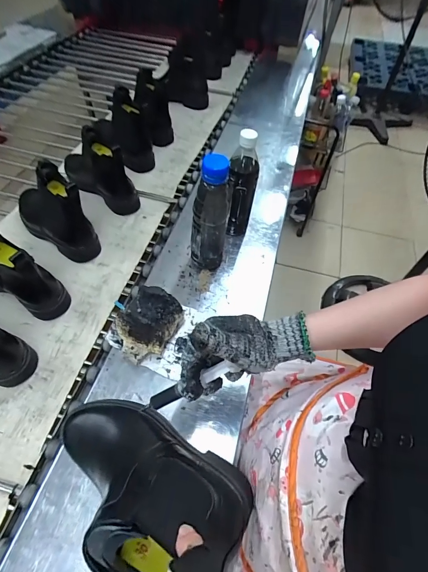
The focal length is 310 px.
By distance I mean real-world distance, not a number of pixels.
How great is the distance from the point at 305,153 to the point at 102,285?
1.114 meters

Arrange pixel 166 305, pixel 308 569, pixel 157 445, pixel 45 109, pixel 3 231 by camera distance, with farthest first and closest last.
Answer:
pixel 45 109 > pixel 3 231 > pixel 166 305 > pixel 157 445 > pixel 308 569

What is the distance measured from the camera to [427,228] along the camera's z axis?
1.706 m

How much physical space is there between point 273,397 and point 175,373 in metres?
0.156

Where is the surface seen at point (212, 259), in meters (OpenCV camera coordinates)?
(-0.003, -0.050, 0.588)

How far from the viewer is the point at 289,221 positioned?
64.81 inches

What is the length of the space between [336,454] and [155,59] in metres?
1.580

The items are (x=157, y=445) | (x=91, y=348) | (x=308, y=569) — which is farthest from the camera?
(x=91, y=348)

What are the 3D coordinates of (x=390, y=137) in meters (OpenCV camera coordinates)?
(1.215, -1.018, 2.147)

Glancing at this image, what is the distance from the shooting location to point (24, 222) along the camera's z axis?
2.240ft

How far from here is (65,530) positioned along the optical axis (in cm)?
37.1

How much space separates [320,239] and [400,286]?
1.474 metres

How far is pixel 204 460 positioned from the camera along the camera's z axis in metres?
0.358

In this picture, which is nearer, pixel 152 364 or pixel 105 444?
pixel 105 444

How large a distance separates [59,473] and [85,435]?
8.2 centimetres

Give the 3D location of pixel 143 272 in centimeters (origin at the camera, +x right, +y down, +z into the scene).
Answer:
(-14.5, -2.8, 64.5)

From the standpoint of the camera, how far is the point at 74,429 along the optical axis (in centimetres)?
38.5

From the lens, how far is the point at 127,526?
253mm

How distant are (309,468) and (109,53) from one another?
5.506 ft

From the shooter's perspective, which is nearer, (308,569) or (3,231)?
(308,569)

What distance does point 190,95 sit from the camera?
41.22 inches

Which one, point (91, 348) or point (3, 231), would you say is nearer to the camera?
point (91, 348)

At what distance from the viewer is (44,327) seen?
55.4 cm
